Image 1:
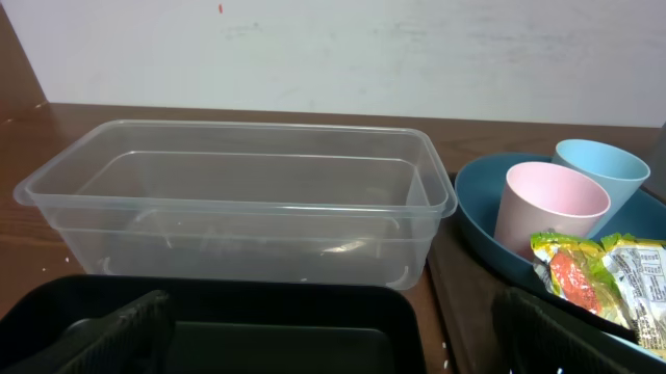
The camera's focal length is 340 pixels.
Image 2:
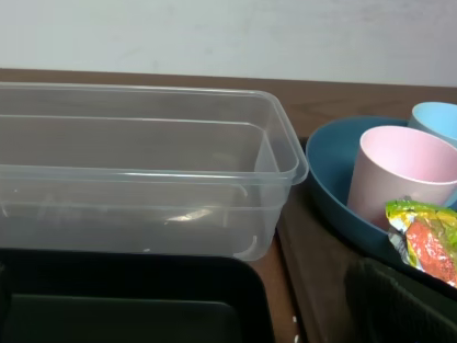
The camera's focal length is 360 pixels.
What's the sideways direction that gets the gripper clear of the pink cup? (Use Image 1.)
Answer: Left
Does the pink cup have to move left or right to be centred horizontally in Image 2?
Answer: Left
